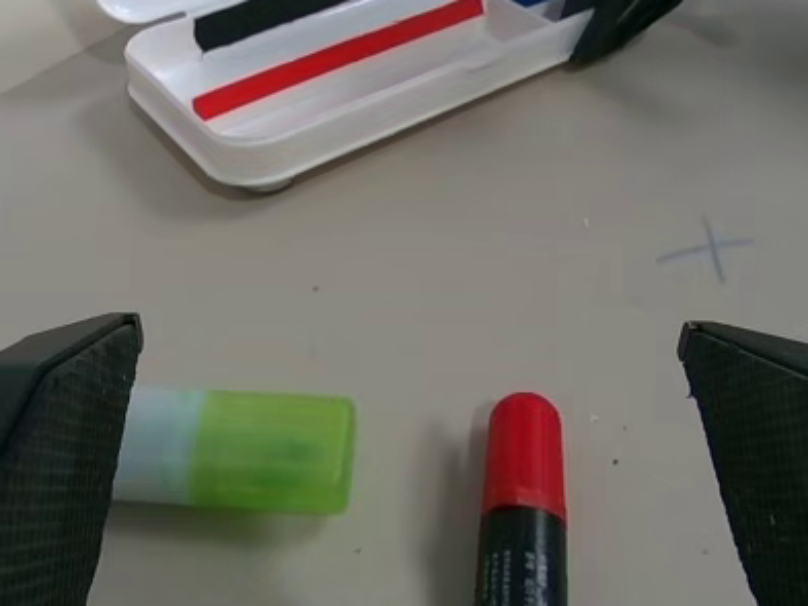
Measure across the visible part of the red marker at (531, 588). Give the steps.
Physical span ≈ 1.7 cm
Edges: (475, 588), (566, 588)
Span in the image = 566 - 475 = 91 px
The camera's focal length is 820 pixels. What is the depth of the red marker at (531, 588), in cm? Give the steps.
Distance = focal length · physical span / span in the image = 820 · 1.7 / 91 = 15.3 cm
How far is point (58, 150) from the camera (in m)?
0.27
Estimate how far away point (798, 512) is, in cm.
7.8
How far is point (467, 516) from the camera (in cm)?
17.7
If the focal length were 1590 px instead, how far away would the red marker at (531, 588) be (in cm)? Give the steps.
Distance = focal length · physical span / span in the image = 1590 · 1.7 / 91 = 29.7 cm
